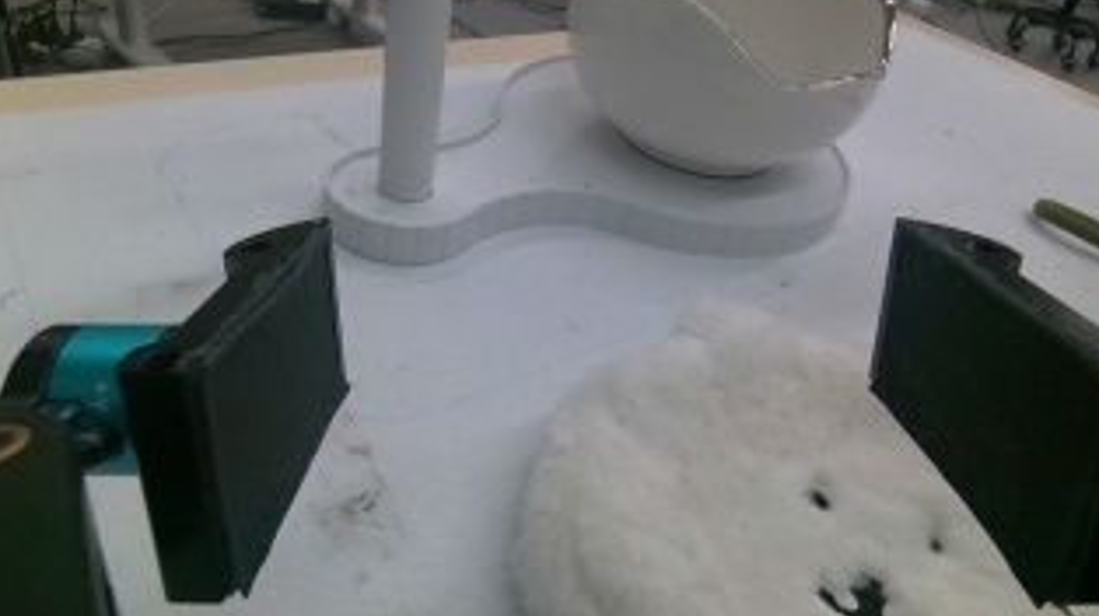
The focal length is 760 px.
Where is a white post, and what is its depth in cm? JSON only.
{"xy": [404, 124], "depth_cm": 25.3}
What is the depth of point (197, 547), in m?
0.071
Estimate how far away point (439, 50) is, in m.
0.243
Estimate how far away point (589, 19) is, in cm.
29.3
